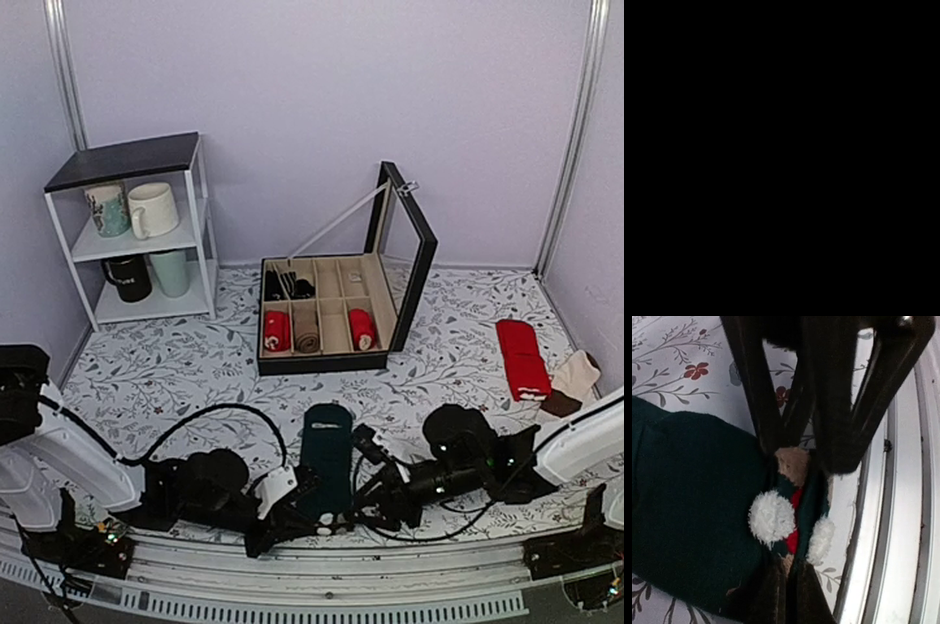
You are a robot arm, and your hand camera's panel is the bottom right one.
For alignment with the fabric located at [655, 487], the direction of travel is left.
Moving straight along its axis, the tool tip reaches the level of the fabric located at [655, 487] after 0.023 m.
